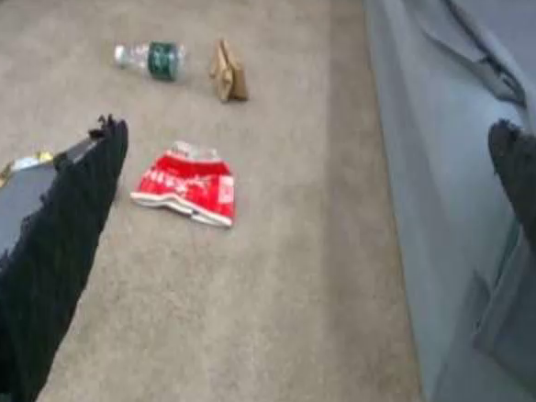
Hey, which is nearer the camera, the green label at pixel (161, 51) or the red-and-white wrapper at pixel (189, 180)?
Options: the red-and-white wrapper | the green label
the red-and-white wrapper
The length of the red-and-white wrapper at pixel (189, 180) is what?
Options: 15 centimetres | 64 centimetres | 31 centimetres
15 centimetres
